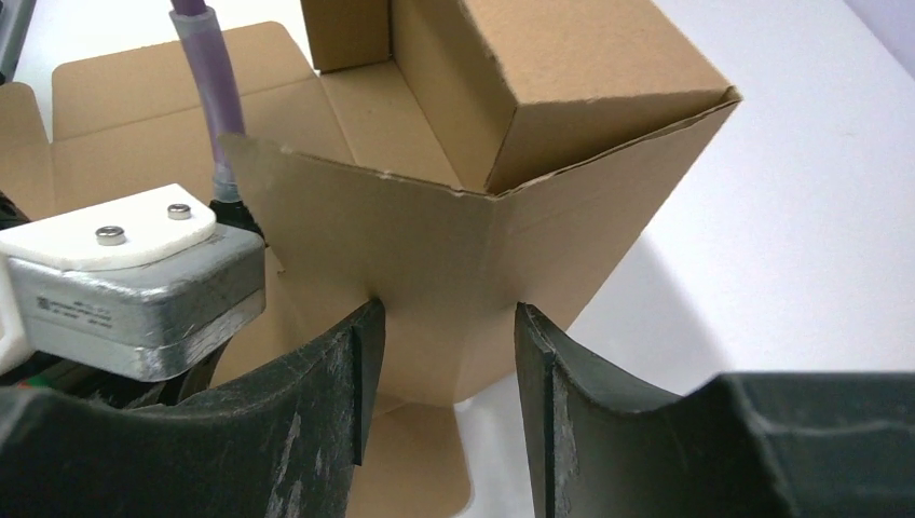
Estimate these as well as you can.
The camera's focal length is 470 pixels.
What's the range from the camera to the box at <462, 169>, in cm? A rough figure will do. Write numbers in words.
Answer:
thirty centimetres
